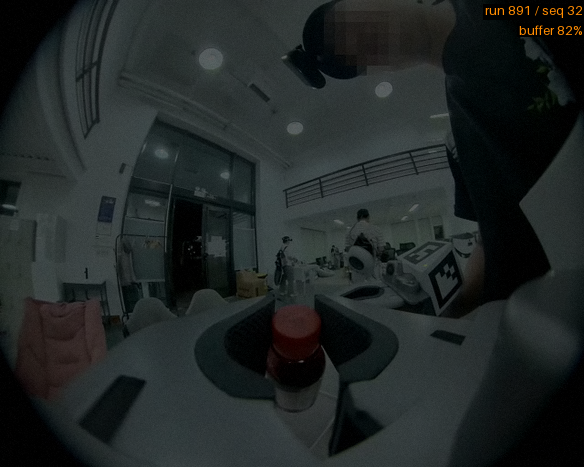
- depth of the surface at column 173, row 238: 248 cm
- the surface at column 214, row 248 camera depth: 330 cm
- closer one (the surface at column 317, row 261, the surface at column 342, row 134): The surface at column 342, row 134
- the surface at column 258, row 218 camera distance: 448 cm
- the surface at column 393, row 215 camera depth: 584 cm
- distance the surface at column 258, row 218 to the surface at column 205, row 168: 220 cm
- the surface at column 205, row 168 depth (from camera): 332 cm
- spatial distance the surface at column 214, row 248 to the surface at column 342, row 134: 601 cm
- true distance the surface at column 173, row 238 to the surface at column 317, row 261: 682 cm
